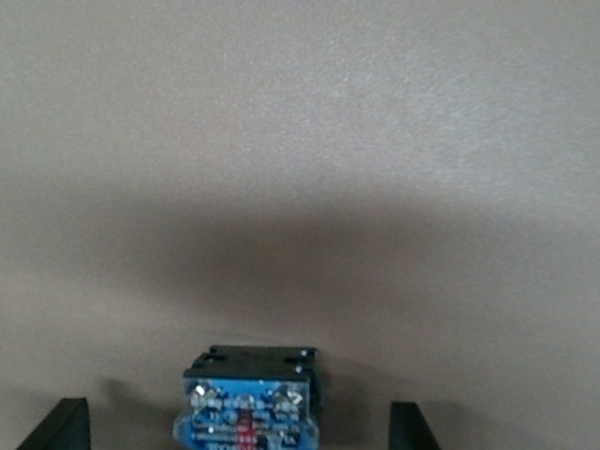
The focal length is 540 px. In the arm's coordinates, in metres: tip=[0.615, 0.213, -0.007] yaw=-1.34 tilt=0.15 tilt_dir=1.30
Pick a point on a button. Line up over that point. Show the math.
Button: at (246, 429)
Spot straight below the gripper: (244, 417)
Error right in the image ≈ 0.007 m
Error up in the image ≈ 0.012 m (measured in the arm's xy plane; from this camera angle, the point appears below the landing spot)
Image right, in the arm's axes = (cos(yaw), sin(yaw)) = (cos(-1.34), sin(-1.34)) = (0.229, -0.973)
Image up, in the arm's axes = (-sin(yaw), cos(yaw)) = (0.973, 0.229)
Move = error right × image right + error up × image up = 0.007 × (0.229, -0.973) + 0.012 × (0.973, 0.229) = (0.013, -0.004) m
Target = tip + move = (0.615, 0.213) + (0.013, -0.004) = (0.628, 0.209) m
Distance to move = √(0.013² + (-0.004)²) = 0.014 m
Lined up before moving (within 0.02 m)? 0.014 < 0.02, so yes
